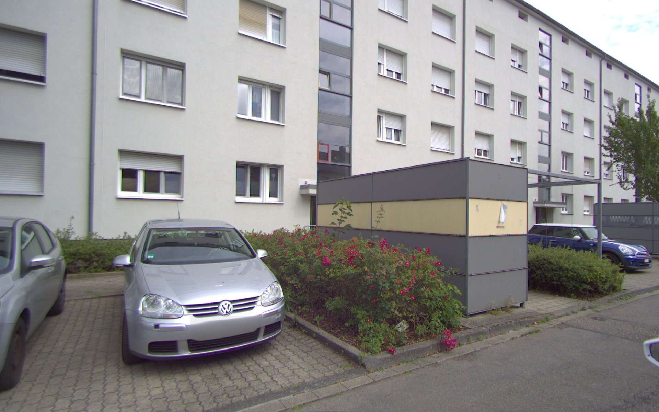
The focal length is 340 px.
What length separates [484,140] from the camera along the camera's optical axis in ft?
63.5

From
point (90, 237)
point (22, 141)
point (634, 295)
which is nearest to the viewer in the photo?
point (634, 295)

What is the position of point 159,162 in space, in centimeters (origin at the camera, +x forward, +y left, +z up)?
(1051, 536, 139)

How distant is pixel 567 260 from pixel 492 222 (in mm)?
2704

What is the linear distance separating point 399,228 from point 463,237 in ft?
4.37

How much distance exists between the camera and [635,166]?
64.0 feet

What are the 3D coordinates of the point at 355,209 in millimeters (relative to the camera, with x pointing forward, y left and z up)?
(7230, -507, -23)

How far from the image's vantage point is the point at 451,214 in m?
5.14

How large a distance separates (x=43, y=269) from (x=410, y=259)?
4536 mm

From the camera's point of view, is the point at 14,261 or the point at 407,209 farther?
the point at 407,209

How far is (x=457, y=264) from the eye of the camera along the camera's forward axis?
5.03 meters

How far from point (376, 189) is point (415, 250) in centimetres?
214

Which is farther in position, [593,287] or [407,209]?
[593,287]

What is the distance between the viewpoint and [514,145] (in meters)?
21.0

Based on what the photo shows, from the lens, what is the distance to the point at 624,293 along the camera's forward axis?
6.78m

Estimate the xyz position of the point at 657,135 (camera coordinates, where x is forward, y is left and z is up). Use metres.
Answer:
(17.94, -17.29, 3.72)

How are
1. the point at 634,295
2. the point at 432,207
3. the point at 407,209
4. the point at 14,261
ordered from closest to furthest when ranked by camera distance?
the point at 14,261 < the point at 432,207 < the point at 407,209 < the point at 634,295

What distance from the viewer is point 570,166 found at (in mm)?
24487

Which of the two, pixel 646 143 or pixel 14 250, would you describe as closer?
pixel 14 250

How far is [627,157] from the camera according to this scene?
19492 millimetres

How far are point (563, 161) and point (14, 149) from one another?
97.4 ft

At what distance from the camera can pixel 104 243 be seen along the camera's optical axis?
845cm

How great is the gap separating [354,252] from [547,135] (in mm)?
23859
